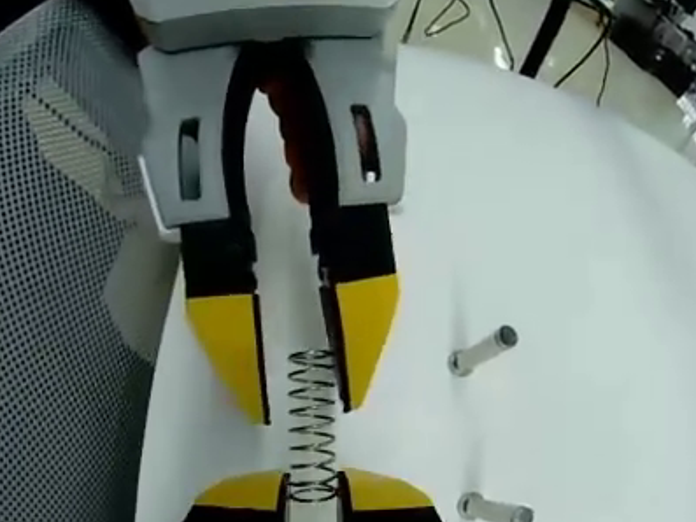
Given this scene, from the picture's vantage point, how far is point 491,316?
0.235 metres

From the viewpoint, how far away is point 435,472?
0.181m

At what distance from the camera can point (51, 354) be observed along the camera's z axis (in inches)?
5.75

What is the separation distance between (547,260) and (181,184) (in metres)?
0.266

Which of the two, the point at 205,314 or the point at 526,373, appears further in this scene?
the point at 526,373

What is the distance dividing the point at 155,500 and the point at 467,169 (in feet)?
1.080

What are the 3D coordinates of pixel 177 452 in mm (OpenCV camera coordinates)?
(-92, 104, 168)

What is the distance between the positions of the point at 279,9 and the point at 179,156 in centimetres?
5.4

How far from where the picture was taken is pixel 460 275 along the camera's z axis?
0.246m

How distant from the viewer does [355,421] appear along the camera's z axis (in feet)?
0.625

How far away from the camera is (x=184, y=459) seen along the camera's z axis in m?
0.167

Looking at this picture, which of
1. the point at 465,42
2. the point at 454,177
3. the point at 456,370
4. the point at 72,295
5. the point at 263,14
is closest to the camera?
the point at 263,14

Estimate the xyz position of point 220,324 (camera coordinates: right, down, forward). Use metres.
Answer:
(-0.039, 0.019, 0.106)

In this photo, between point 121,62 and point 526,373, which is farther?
point 526,373

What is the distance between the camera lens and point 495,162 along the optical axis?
31.2 cm

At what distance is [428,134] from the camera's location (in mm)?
316

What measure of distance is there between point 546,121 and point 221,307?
419 millimetres

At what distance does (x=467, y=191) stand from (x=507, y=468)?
204 mm

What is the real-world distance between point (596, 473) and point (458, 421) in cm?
12.7

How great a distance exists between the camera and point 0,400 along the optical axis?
10.8 centimetres

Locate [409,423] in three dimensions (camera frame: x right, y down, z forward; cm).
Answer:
(3.7, 9.0, 19.3)

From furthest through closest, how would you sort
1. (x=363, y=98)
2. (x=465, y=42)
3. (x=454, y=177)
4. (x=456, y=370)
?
(x=465, y=42)
(x=454, y=177)
(x=456, y=370)
(x=363, y=98)

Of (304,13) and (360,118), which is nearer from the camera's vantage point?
(304,13)
